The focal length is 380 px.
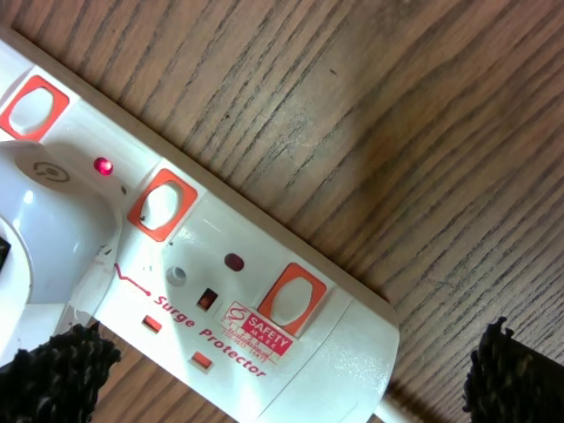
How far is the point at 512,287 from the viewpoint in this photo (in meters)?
0.139

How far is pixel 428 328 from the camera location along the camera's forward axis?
14.8 centimetres

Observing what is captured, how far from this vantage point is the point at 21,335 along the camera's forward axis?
0.359 feet

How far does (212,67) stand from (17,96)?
66 mm

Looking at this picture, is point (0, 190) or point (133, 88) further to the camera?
point (133, 88)

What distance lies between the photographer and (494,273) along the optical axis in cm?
13.8

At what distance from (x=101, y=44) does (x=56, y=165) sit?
59 mm

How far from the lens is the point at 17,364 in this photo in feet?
0.235

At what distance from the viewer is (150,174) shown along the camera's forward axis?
131mm

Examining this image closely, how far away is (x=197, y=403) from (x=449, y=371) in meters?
0.111

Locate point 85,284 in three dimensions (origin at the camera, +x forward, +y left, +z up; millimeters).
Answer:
(116, 59, -22)

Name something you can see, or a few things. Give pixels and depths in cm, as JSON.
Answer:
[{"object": "red light", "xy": [102, 167], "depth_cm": 13.0}, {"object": "white socket", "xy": [272, 293], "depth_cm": 13.0}, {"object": "white adapter", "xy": [26, 235], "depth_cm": 9.9}]

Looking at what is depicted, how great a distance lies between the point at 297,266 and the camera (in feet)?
0.427

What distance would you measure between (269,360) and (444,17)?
0.130 m

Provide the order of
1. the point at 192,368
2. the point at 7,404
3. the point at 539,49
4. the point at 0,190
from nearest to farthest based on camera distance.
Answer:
the point at 7,404 < the point at 0,190 < the point at 539,49 < the point at 192,368

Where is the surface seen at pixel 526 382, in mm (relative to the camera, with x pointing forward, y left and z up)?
(75, -49, -35)

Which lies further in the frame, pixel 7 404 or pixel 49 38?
pixel 49 38

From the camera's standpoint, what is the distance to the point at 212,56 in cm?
13.8
